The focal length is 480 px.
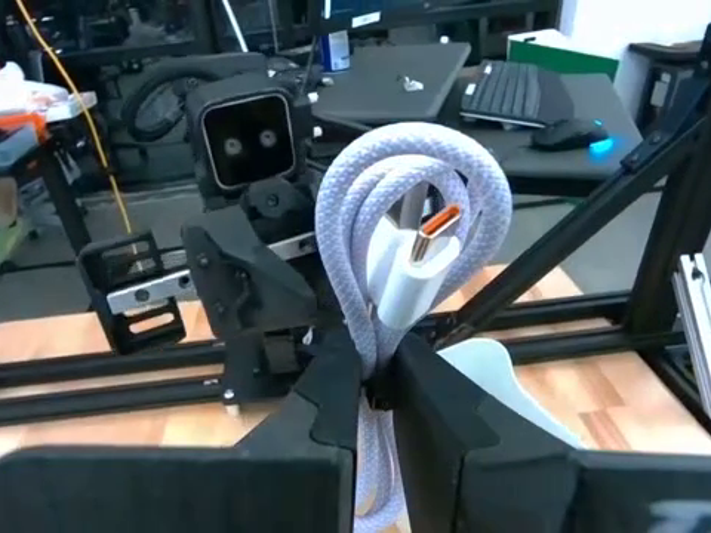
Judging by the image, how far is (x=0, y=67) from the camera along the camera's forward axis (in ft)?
6.535

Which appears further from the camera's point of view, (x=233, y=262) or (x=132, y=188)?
(x=132, y=188)

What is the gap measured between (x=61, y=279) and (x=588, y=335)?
243.5cm

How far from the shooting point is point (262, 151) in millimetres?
244

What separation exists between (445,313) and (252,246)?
1.061ft

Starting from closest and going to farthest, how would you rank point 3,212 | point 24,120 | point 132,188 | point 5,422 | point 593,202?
1. point 593,202
2. point 5,422
3. point 24,120
4. point 3,212
5. point 132,188

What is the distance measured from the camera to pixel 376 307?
0.094 metres

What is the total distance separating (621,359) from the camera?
0.485 metres

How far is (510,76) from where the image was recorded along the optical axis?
1.064 m

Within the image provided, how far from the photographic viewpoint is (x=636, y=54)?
2.854 metres

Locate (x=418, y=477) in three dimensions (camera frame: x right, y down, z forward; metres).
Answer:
(0.010, 0.034, 0.077)

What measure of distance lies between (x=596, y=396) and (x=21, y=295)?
248.8 cm

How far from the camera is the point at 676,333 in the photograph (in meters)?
0.482

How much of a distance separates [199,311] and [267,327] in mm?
419

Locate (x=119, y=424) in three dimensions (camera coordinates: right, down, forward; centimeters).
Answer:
(-22.9, 15.3, 45.0)

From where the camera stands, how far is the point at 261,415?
45.1 centimetres

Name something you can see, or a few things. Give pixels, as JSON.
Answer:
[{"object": "pale grey-white USB-C cable", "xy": [406, 202]}]

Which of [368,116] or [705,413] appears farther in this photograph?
[368,116]
